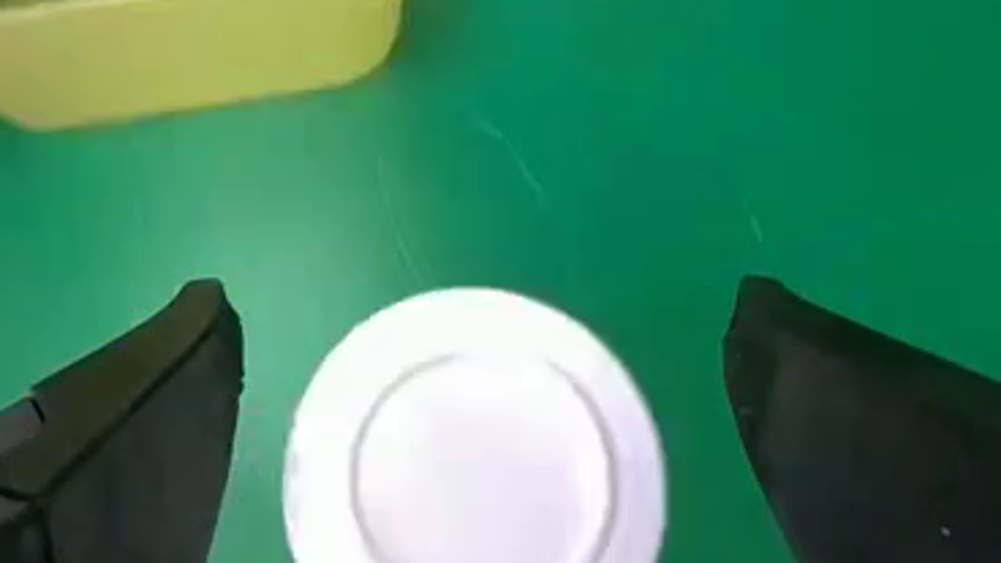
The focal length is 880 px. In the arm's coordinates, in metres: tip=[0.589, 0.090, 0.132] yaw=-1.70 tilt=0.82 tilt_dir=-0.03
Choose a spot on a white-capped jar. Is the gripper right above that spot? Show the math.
White-capped jar: pixel (471, 474)
Going straight down, the gripper lands at: (481, 328)
Offset right in the picture ≈ -0.002 m
Offset up in the picture ≈ -0.018 m
Picture right, in the arm's axes = (cos(yaw), sin(yaw)) = (cos(-1.70), sin(-1.70)) = (-0.129, -0.992)
Picture up, in the arm's axes = (-sin(yaw), cos(yaw)) = (0.992, -0.129)
Move = offset right × picture right + offset up × picture up = -0.002 × (-0.129, -0.992) + (-0.018) × (0.992, -0.129) = (-0.018, 0.004) m
Goal = tip + move = (0.589, 0.090) + (-0.018, 0.004) = (0.571, 0.094) m
Length of the move = √((-0.018)² + 0.004²) = 0.018 m
Lined up (within 0.02 m)? 0.018 < 0.02, so yes
